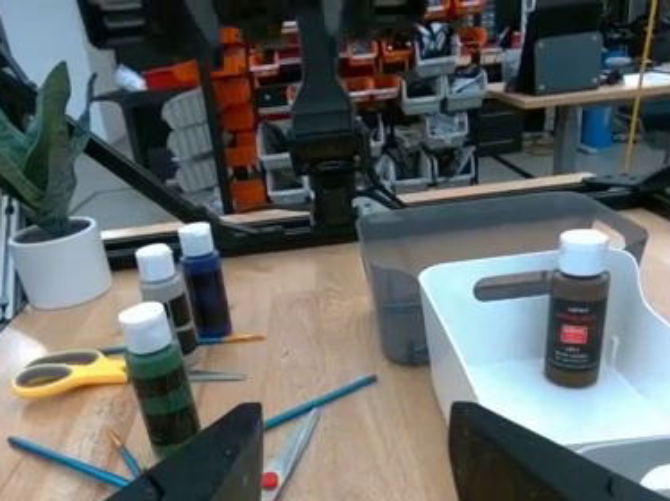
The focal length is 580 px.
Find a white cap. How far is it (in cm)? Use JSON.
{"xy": [584, 242], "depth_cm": 34.2}
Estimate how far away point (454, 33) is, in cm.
207.8
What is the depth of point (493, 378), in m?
0.399
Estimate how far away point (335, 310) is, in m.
0.536
